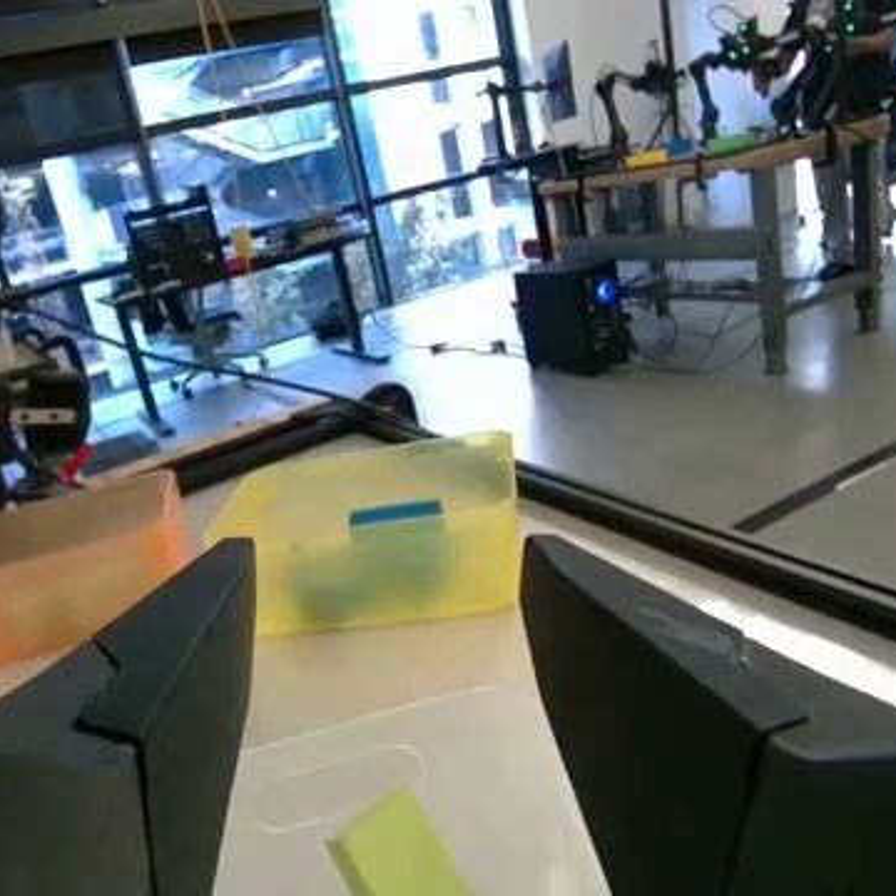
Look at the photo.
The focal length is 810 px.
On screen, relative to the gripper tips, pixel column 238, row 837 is lower.
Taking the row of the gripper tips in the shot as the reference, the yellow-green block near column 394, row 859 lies below it.
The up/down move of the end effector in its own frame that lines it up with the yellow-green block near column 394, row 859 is 16.3 cm down.
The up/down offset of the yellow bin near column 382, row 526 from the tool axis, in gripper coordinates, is 14.4 cm down.
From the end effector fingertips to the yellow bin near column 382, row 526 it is 34.0 cm.
